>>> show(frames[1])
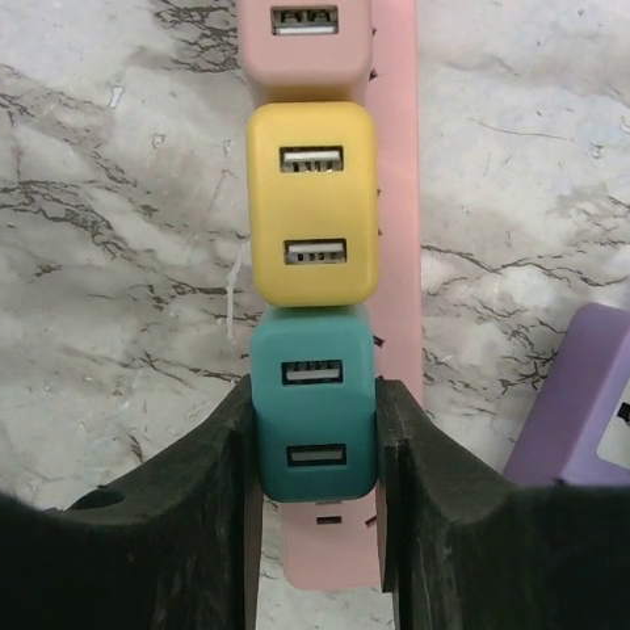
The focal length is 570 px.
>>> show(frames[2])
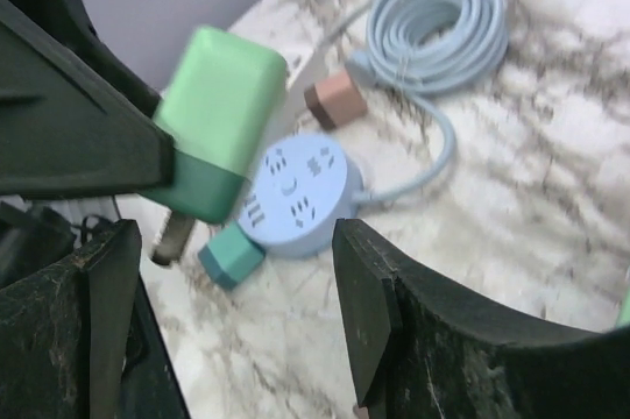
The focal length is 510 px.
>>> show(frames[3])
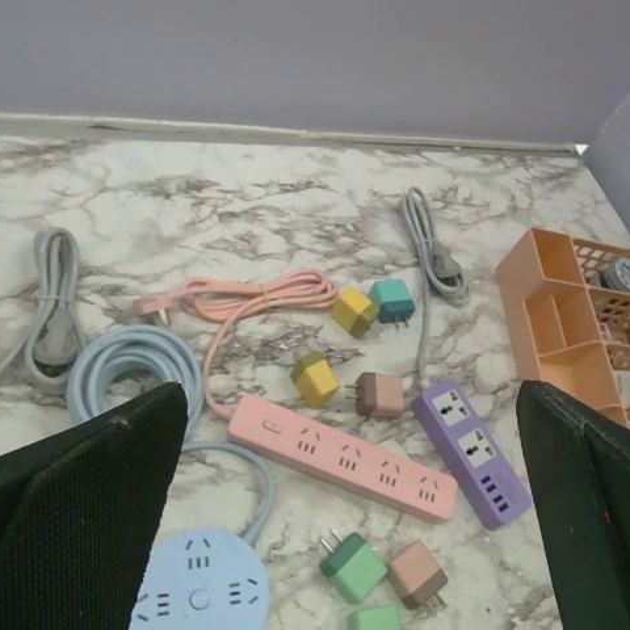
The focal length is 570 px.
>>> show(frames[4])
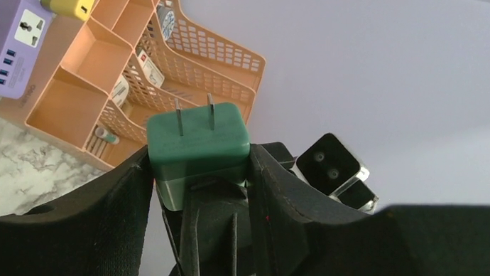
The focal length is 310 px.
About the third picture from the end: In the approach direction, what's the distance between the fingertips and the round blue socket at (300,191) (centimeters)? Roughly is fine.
17 centimeters
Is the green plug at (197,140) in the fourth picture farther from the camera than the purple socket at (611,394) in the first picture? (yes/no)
No
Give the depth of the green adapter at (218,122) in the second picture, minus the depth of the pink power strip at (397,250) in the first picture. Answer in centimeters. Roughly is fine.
-4 centimeters
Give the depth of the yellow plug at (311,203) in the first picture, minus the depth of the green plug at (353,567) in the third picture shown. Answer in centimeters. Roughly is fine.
-38 centimeters
